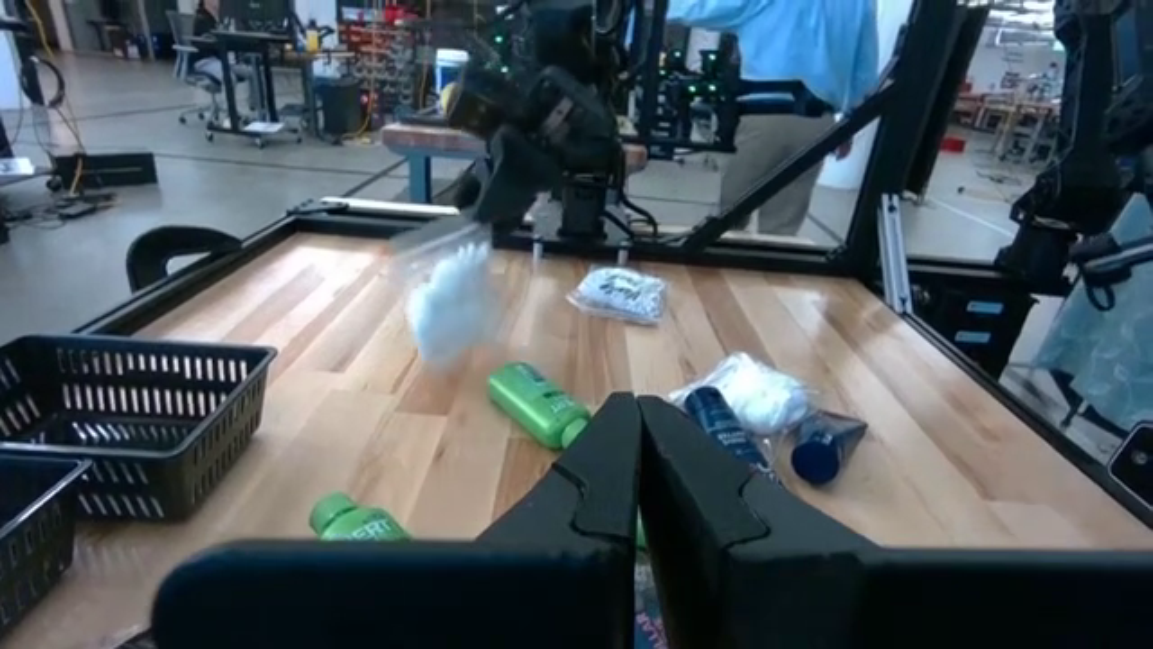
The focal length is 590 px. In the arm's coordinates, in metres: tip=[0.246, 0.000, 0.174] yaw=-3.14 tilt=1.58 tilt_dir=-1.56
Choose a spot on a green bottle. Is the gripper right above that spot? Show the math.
Green bottle: pixel (343, 521)
Where the gripper would land: below the image
Offset right in the image ~ -0.116 m
Offset up in the image ~ 0.137 m
Image right, in the arm's axes = (cos(yaw), sin(yaw)) = (cos(-3.14), sin(-3.14)) = (-1.000, -0.002)
Image up, in the arm's axes = (-sin(yaw), cos(yaw)) = (0.002, -1.000)
Move = offset right * image right + offset up * image up = -0.116 * (-1.000, -0.002) + 0.137 * (0.002, -1.000) = (0.116, -0.137) m
Goal = tip + move = (0.246, 0.000) + (0.116, -0.137) = (0.362, -0.137) m
Distance to move = sqrt(0.116**2 + (-0.137)**2) = 0.180 m
Lined up (within 0.02 m)? 0.180 >= 0.02, so no
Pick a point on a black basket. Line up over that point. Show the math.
Black basket: pixel (141, 406)
Where the gripper would land: below the image
Offset right in the image ~ -0.283 m
Offset up in the image ~ 0.232 m
Image right, in the arm's axes = (cos(yaw), sin(yaw)) = (cos(-3.14), sin(-3.14)) = (-1.000, -0.002)
Image up, in the arm's axes = (-sin(yaw), cos(yaw)) = (0.002, -1.000)
Move = offset right * image right + offset up * image up = -0.283 * (-1.000, -0.002) + 0.232 * (0.002, -1.000) = (0.283, -0.231) m
Goal = tip + move = (0.246, 0.000) + (0.283, -0.231) = (0.529, -0.231) m
Distance to move = sqrt(0.283**2 + (-0.231)**2) = 0.365 m
Lined up before moving (within 0.02 m)? 0.365 >= 0.02, so no
